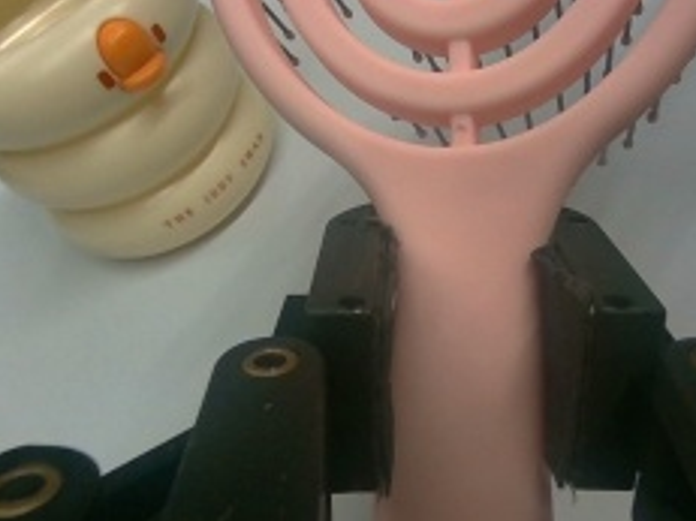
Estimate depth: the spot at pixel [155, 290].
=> I'd estimate 0.266 metres.
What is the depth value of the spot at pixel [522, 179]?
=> The camera is 0.086 metres from the spot at pixel [522, 179].
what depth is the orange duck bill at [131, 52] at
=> It's about 0.205 metres away.
